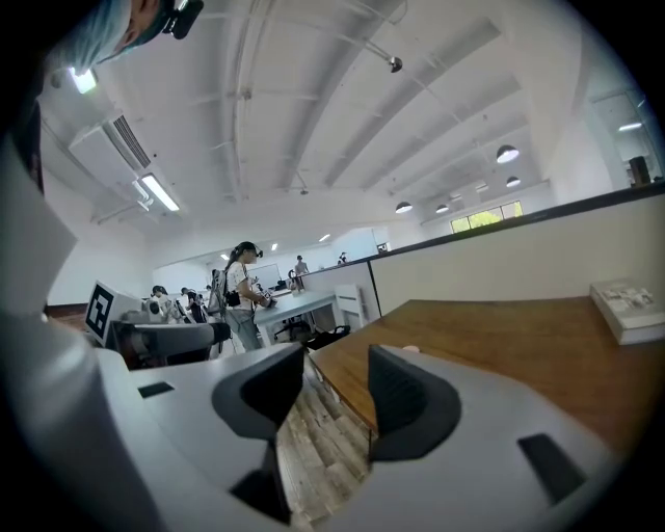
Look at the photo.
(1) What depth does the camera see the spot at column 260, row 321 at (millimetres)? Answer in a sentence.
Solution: Relative to the camera, the spot at column 260, row 321 sits at a depth of 1178 mm.
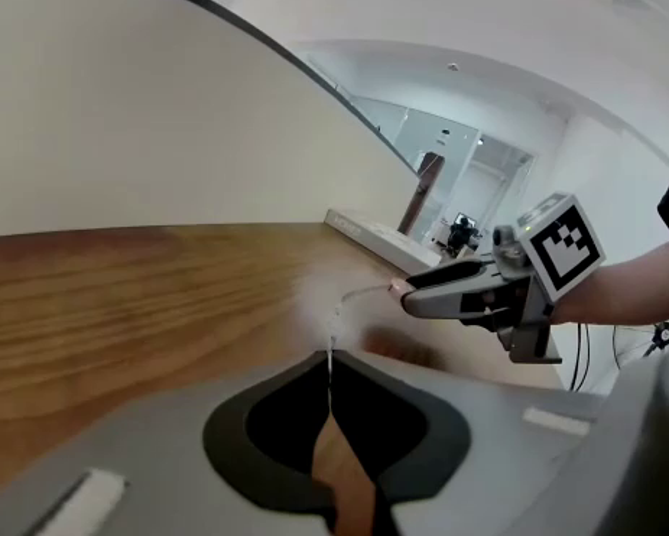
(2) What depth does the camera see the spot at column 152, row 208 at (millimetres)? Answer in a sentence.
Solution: Relative to the camera, the spot at column 152, row 208 sits at a depth of 203 mm.
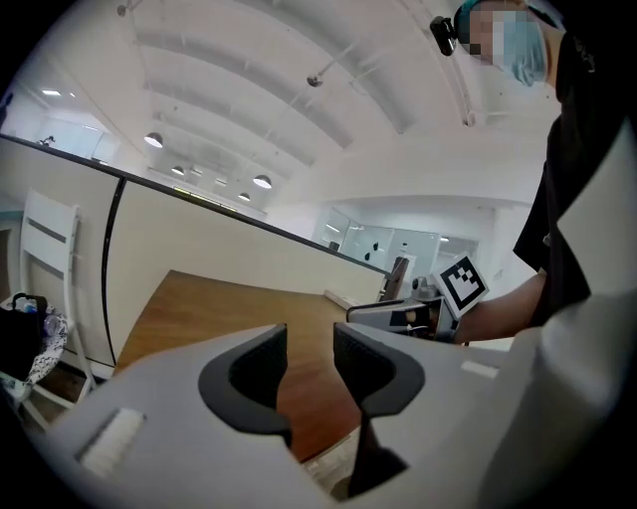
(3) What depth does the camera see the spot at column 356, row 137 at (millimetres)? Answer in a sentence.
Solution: Relative to the camera, the spot at column 356, row 137 sits at a depth of 3022 mm.
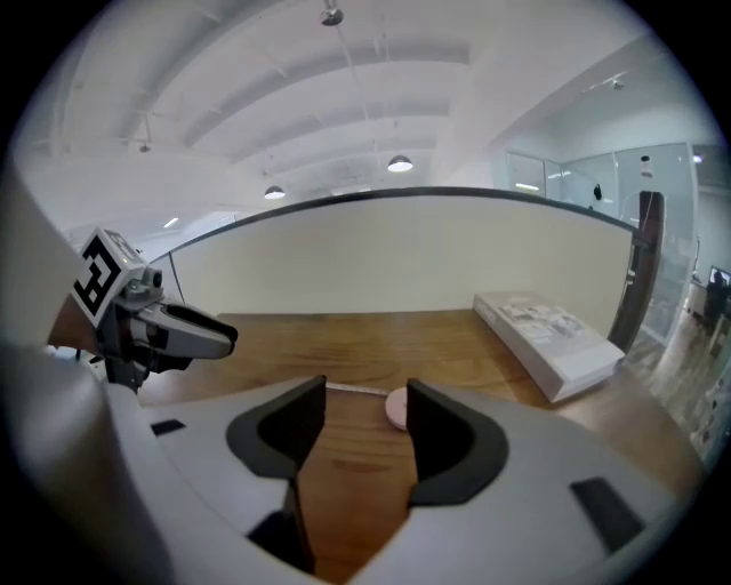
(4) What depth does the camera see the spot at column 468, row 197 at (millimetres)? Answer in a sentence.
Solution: Relative to the camera, the spot at column 468, row 197 sits at a depth of 300 mm.
